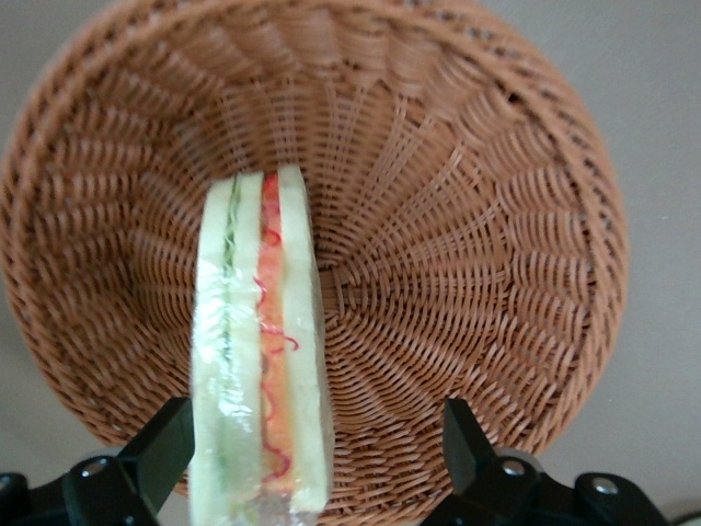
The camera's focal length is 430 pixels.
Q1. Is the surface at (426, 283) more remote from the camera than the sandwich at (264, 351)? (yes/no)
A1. yes

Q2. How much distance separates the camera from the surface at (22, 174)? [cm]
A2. About 18.3 cm.

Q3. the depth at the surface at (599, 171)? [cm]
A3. Maybe 17.1 cm.

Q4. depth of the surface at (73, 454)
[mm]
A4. 324 mm, roughly.

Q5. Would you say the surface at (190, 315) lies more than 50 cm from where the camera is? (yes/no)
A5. no

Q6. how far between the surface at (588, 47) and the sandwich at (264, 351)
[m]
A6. It comes to 0.206 m.

